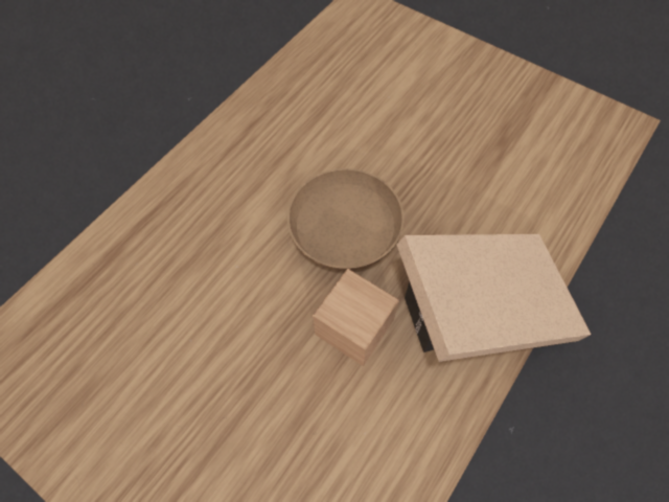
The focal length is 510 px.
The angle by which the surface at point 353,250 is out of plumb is 90 deg.
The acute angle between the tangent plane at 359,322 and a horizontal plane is 0 deg.
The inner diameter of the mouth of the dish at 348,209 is 8.7 cm.
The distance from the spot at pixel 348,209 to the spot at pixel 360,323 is 11.6 cm.
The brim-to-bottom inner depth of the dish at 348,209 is 1.3 cm.
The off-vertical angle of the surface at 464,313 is 66 deg.
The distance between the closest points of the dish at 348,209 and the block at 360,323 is 1.2 cm.
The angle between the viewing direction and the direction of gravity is 28 deg.
